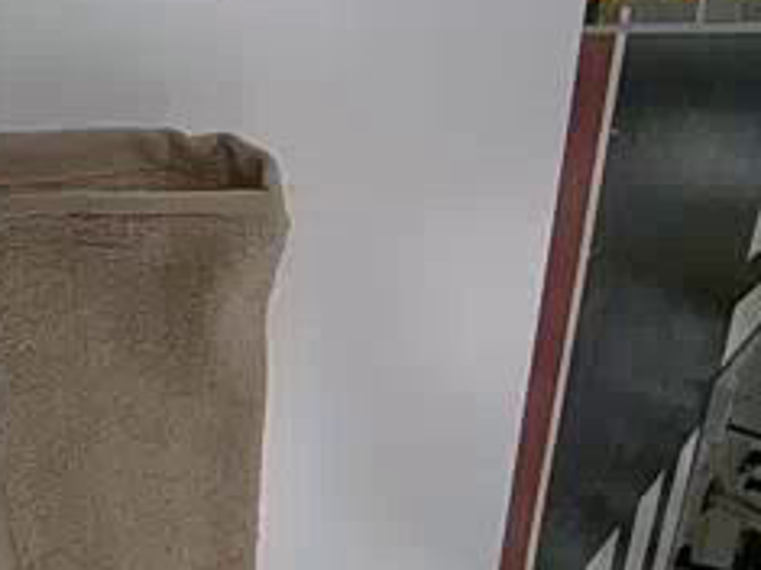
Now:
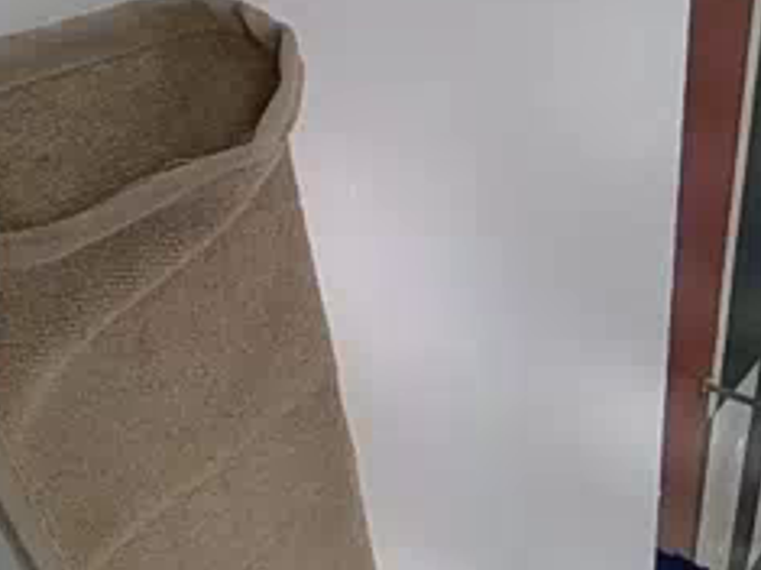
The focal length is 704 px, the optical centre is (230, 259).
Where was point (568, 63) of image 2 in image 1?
[436, 334]
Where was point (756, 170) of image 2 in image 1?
[568, 419]
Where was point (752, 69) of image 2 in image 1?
[572, 330]
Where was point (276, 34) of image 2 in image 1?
moved
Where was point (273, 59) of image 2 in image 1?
moved
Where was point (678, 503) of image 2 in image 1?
out of view
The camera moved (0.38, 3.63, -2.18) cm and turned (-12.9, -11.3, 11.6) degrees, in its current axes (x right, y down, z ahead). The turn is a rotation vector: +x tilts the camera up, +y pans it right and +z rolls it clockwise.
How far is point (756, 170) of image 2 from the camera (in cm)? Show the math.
Same point in image 1: (568, 419)
Lens distortion: small
Corrected for the turn = (568, 419) rotated by (12.9, 11.3, -11.6) degrees = (764, 175)
Parallax in x = 764 - 756 = 8 px, too small to triangulate
Depth ≈ 291.2 cm
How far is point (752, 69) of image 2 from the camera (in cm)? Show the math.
Same point in image 1: (572, 330)
Lens distortion: too large to triangulate
Depth ≈ 262.4 cm
